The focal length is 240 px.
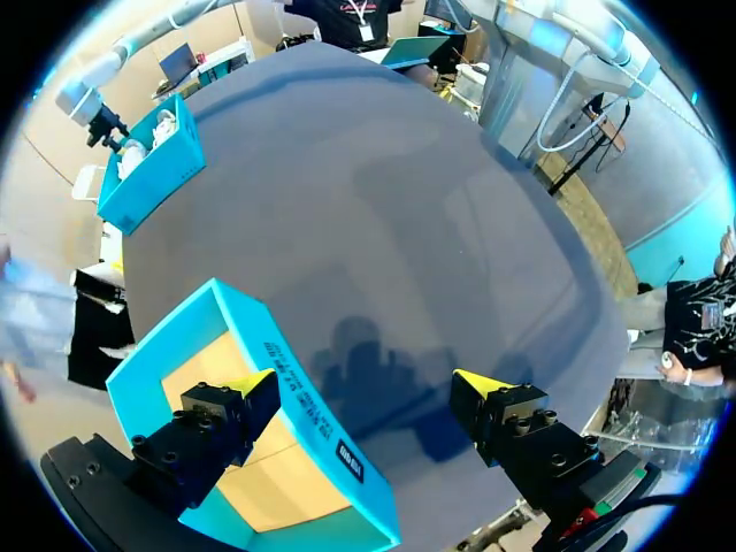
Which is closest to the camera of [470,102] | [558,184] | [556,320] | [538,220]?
[556,320]

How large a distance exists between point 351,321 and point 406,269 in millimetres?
118

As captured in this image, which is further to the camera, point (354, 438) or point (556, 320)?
point (556, 320)

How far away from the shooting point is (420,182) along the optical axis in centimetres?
43.0

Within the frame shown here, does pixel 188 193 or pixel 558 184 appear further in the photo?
pixel 558 184

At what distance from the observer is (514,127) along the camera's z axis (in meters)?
0.627

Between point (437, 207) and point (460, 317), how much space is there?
20.0 centimetres

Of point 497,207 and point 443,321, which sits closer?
point 443,321

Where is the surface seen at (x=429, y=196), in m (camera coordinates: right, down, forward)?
(0.118, -0.158, 0.422)

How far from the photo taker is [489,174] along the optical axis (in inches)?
17.38

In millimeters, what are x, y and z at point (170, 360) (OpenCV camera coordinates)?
(-316, 128, 284)

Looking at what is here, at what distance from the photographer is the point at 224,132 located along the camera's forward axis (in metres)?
0.497

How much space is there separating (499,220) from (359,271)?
0.289 m

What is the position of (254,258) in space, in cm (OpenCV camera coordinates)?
(-19.2, -4.0, 38.9)

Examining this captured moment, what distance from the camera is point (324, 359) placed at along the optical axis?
34.4 centimetres

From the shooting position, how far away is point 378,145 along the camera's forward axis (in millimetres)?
459

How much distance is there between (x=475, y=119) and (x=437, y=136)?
90.2 cm

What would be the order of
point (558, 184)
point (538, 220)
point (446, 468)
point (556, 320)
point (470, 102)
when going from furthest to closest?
point (470, 102) → point (558, 184) → point (538, 220) → point (556, 320) → point (446, 468)

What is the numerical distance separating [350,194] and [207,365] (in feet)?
1.288

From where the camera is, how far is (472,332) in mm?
353

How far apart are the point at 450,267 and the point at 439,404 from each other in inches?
8.62

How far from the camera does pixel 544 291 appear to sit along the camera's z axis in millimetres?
370

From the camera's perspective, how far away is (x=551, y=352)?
33.8cm
